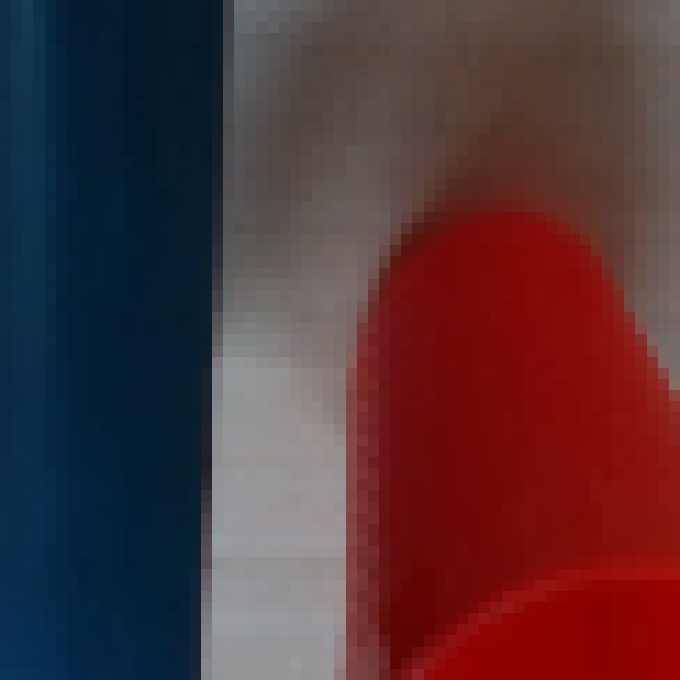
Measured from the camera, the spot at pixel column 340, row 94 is two hundred twenty-five millimetres away.
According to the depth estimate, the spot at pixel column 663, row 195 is two hundred thirty-eight millimetres from the camera.
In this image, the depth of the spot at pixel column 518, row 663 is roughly two hundred thirty millimetres.
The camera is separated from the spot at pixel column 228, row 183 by two hundred thirty millimetres.
